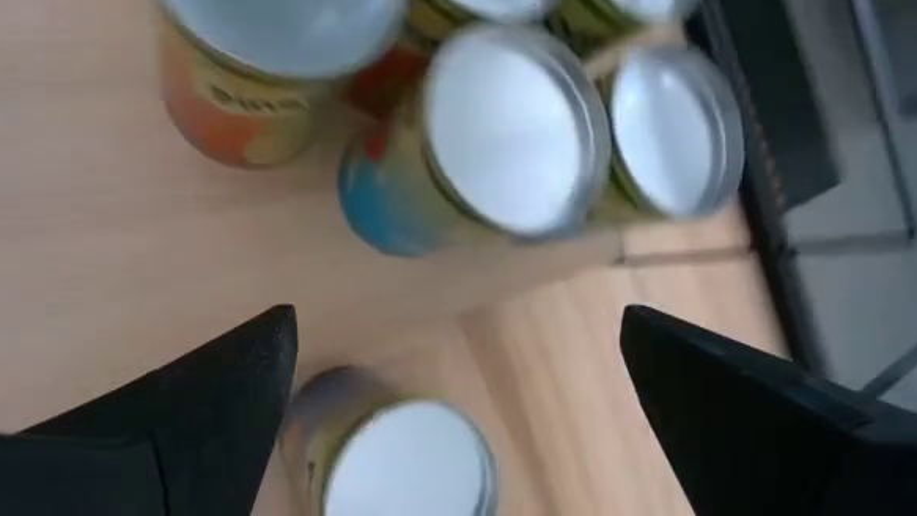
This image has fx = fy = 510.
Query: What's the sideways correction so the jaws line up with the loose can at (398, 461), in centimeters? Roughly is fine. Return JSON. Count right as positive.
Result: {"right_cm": -2}
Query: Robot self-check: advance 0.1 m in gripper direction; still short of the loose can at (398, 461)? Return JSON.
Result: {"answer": false}
